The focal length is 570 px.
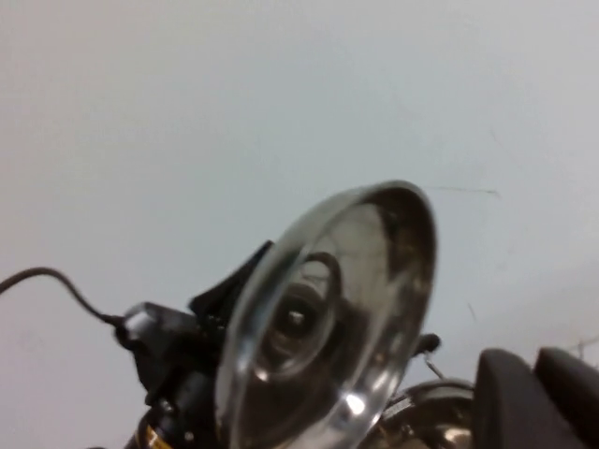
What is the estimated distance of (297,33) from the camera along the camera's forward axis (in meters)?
0.53

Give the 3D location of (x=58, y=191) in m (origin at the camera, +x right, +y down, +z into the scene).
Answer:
(-0.257, -0.049, 0.615)

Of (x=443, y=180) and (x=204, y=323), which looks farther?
(x=443, y=180)

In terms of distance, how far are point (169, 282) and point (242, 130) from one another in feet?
0.63

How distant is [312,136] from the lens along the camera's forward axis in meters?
0.56

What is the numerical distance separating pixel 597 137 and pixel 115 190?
18.57 inches

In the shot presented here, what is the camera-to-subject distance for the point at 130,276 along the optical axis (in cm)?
64.0

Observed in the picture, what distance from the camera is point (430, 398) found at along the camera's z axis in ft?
1.64

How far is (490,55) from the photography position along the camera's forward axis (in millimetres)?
499

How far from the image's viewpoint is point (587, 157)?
1.715 feet

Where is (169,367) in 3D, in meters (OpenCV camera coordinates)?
(-0.072, 0.074, 0.322)

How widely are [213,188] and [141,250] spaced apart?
11.2cm

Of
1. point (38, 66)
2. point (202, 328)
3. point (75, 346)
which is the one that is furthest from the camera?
point (75, 346)

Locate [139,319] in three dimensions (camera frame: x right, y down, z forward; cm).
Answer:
(-9.0, 4.7, 32.4)

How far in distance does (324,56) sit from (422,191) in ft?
0.52

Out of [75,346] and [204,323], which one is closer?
[204,323]

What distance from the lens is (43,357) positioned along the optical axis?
68.4 centimetres

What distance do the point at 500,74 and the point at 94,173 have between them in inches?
16.23

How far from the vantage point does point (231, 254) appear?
613mm

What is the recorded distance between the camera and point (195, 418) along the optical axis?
326 millimetres

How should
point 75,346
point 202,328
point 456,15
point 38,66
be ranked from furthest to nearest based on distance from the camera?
point 75,346
point 38,66
point 456,15
point 202,328

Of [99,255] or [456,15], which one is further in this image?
[99,255]

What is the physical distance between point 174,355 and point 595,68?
411 mm
